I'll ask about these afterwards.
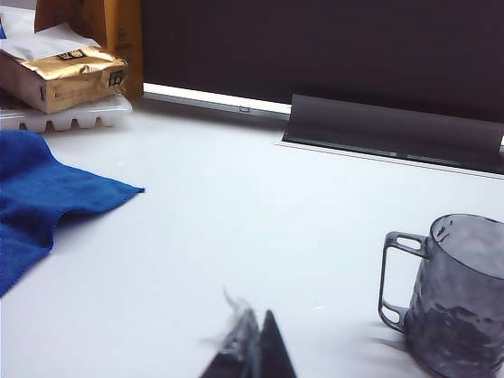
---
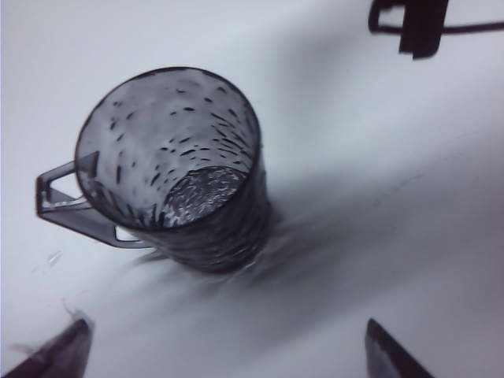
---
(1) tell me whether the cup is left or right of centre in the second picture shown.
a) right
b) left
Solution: b)
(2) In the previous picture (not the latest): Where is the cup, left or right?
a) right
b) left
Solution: a)
